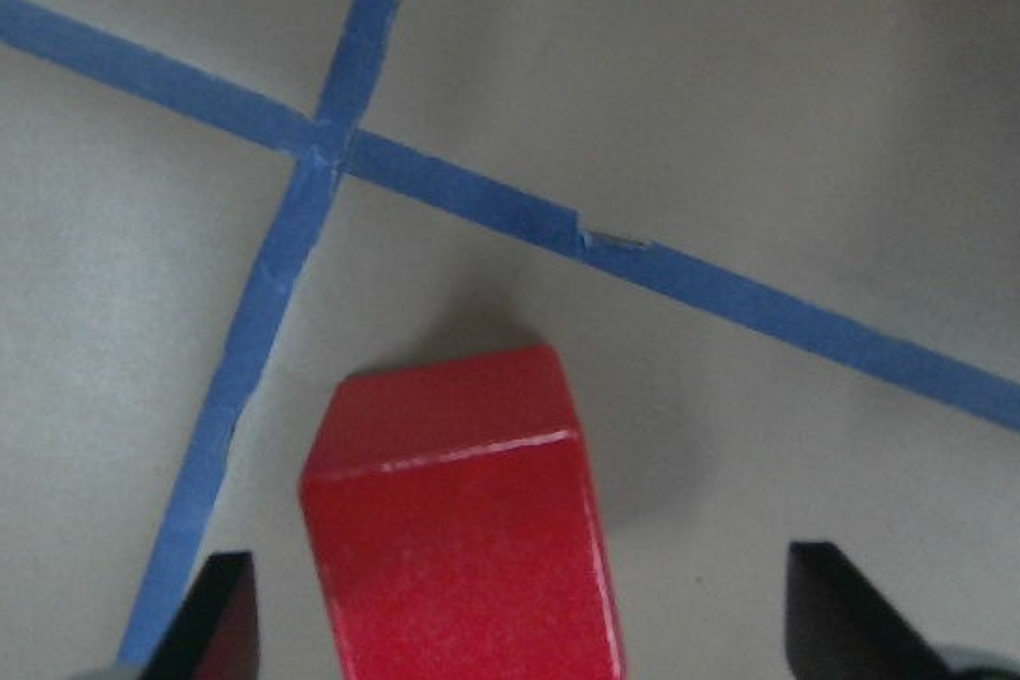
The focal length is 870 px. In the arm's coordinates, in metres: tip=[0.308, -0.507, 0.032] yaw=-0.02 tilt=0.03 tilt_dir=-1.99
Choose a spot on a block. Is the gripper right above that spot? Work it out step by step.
Block: at (463, 545)
Spot straight below the gripper: (515, 566)
Error right in the image ~ -0.009 m
Error up in the image ~ 0.010 m
Image right, in the arm's axes = (cos(yaw), sin(yaw)) = (cos(-0.02), sin(-0.02)) = (1.000, -0.020)
Image up, in the arm's axes = (-sin(yaw), cos(yaw)) = (0.020, 1.000)
Move = error right * image right + error up * image up = -0.009 * (1.000, -0.020) + 0.010 * (0.020, 1.000) = (-0.009, 0.010) m
New position = tip + move = (0.308, -0.507) + (-0.009, 0.010) = (0.299, -0.497) m
Length of the move = sqrt((-0.009)**2 + 0.010**2) = 0.013 m
Lined up (within 0.02 m)? 0.013 < 0.02, so yes
